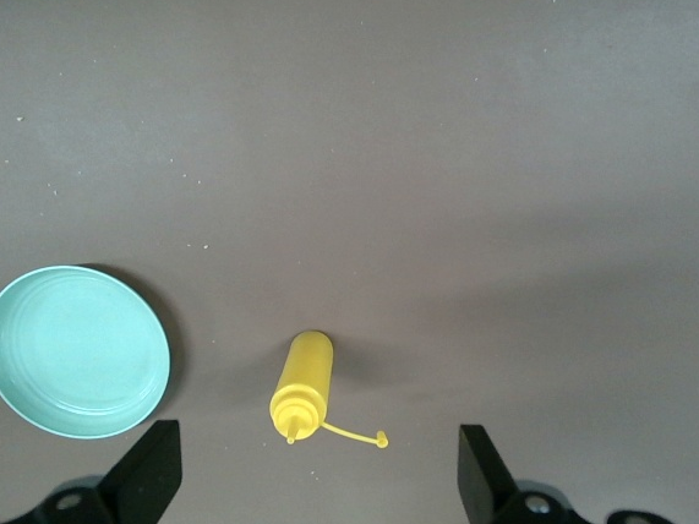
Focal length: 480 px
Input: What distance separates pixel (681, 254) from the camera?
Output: 50.7cm
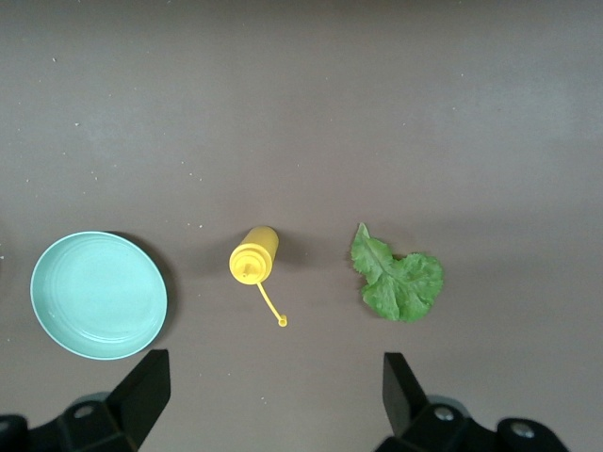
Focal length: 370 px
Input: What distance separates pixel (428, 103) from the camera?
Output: 50.9cm
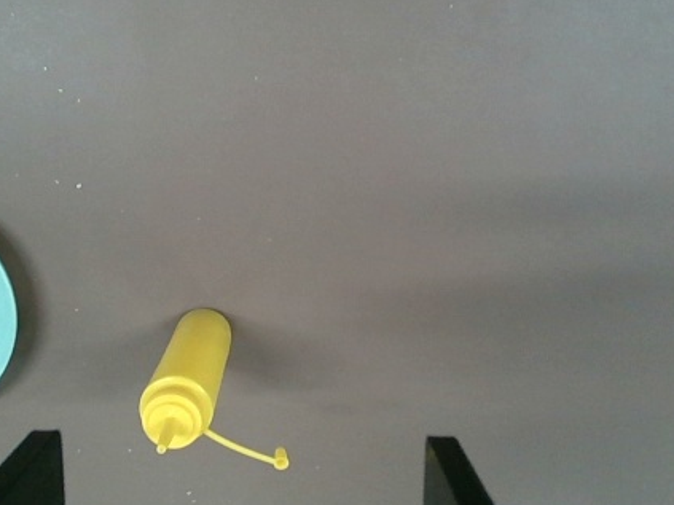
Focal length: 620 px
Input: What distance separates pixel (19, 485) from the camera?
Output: 12.3cm
